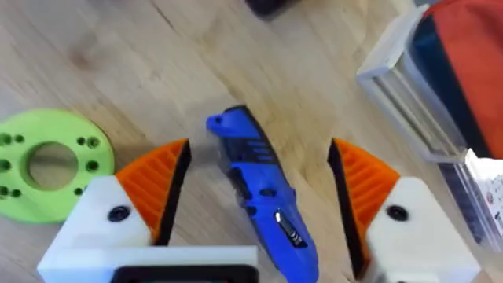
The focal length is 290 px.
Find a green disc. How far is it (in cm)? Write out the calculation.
Position in the image: (37, 128)
Opposite edges: (56, 110), (56, 221)
Size in pixels = 221 − 110 = 111 px
Real size ≈ 8.7 cm
Distance from the camera = focal length × real size / size in pixels = 290 × 8.7 / 111 = 22.7 cm
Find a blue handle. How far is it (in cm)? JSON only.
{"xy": [266, 192], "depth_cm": 24.7}
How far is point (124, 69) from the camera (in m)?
0.263
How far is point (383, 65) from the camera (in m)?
0.337
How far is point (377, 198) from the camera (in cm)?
13.1
